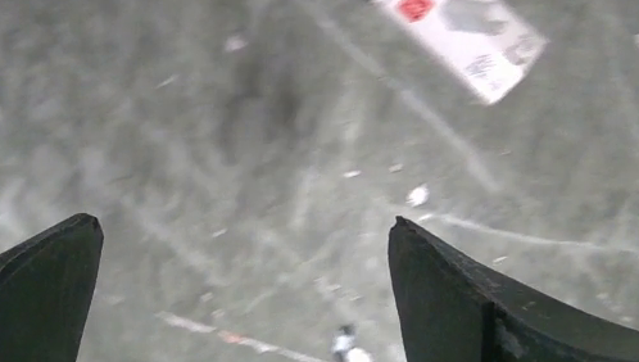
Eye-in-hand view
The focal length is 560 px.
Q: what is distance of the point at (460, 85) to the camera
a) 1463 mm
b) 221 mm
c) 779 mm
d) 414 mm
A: b
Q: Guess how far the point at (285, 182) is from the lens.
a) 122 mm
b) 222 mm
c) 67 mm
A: b
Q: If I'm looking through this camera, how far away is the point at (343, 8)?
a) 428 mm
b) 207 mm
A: b
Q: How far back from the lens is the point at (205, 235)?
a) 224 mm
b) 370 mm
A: a
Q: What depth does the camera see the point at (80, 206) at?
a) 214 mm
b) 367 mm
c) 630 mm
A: a
